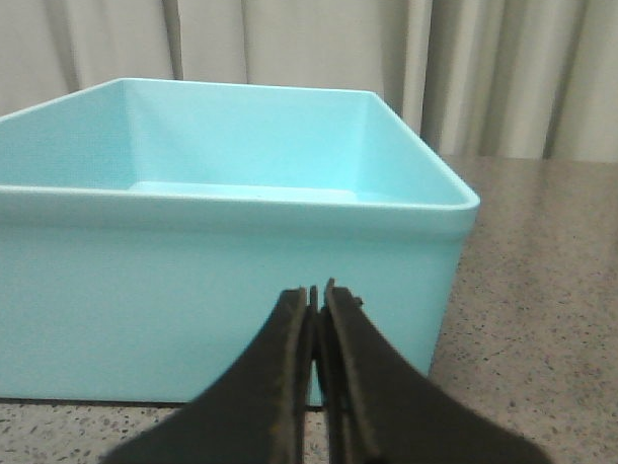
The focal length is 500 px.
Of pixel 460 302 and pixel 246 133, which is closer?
pixel 460 302

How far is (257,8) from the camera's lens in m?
0.630

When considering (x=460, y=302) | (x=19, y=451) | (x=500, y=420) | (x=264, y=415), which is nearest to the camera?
(x=264, y=415)

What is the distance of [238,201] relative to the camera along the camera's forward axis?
0.178 meters

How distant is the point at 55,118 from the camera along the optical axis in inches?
13.41

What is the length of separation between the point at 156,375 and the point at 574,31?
0.679 m

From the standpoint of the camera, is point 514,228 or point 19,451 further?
point 514,228

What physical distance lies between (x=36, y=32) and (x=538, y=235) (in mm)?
627

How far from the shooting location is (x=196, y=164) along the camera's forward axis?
49.2cm

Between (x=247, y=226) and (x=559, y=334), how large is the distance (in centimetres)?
21.0

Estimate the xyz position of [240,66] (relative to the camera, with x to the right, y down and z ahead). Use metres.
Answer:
(-0.088, -0.214, 0.634)

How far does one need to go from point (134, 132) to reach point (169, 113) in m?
0.039

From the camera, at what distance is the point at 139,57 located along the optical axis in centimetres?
62.0

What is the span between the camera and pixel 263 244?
7.36 inches

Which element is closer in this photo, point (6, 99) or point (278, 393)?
point (278, 393)

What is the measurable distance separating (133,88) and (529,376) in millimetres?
402

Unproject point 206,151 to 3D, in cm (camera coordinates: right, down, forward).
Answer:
(-10.1, -7.9, 48.7)

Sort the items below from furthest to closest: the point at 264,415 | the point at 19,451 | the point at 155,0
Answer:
1. the point at 155,0
2. the point at 19,451
3. the point at 264,415

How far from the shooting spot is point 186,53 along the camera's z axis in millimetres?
617

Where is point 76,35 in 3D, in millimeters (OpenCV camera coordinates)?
(-293, -247, 622)

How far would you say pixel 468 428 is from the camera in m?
0.062

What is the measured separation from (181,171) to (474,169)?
355mm

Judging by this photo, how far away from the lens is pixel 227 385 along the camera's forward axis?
0.243ft
